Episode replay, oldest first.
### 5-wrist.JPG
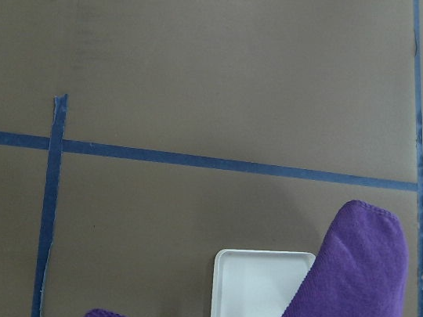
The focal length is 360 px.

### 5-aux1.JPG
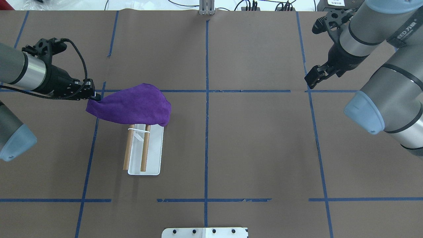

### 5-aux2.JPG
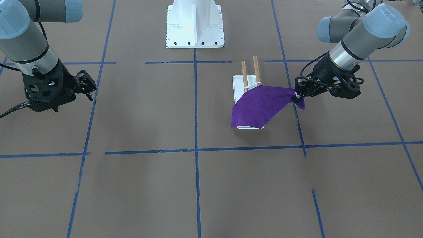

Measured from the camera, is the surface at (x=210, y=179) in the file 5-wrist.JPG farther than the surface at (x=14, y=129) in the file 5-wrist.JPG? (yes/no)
yes
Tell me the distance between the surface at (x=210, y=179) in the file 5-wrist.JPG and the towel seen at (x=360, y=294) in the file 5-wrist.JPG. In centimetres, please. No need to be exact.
~15 centimeters
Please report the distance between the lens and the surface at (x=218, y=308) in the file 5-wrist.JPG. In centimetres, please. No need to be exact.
~32 centimeters
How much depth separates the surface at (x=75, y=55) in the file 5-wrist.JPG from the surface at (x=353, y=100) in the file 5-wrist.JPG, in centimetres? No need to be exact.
~12 centimeters
